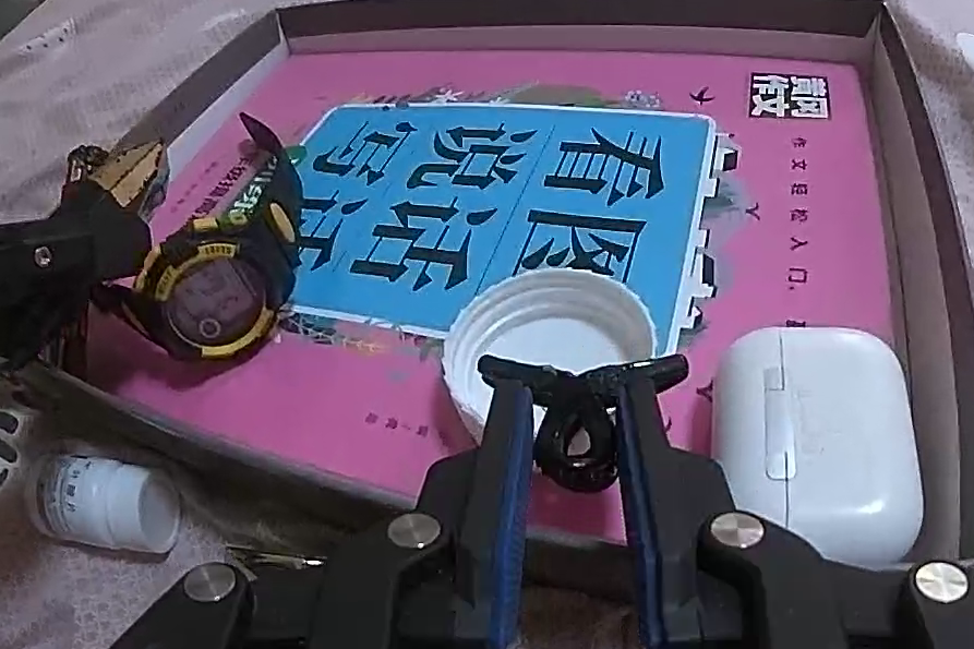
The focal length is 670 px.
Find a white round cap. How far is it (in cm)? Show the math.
Pixel: (569, 320)
Edges: (445, 382), (631, 292)
Span in pixels = √((631 - 445)² + (382 - 292)²) = 207 px
True span ≈ 5.0 cm
Distance = focal length × true span / span in pixels = 670 × 5.0 / 207 = 16.2 cm
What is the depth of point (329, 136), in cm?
27.0
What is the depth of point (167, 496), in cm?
15.3
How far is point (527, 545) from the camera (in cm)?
11.0
